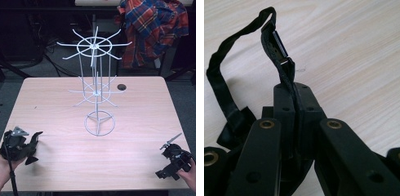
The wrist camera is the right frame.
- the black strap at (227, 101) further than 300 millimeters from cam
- nope
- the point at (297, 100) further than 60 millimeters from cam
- yep
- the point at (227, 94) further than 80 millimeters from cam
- yep
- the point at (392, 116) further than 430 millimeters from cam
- nope
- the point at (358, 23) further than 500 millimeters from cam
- nope
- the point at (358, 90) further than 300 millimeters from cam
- nope
